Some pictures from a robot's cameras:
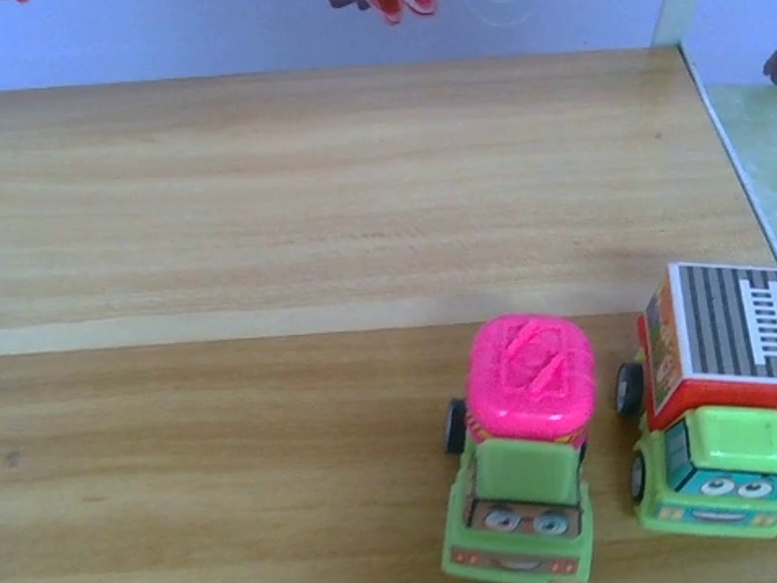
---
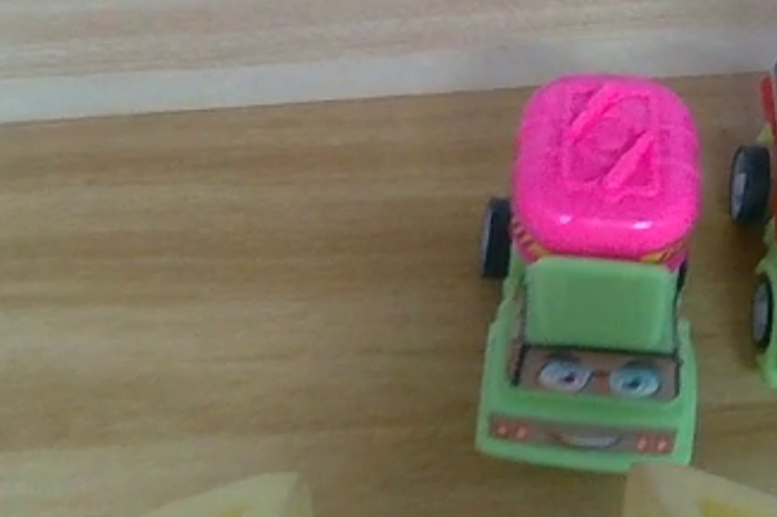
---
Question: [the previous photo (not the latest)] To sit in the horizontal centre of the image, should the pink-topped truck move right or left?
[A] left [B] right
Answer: A

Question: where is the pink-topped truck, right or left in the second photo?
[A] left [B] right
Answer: B

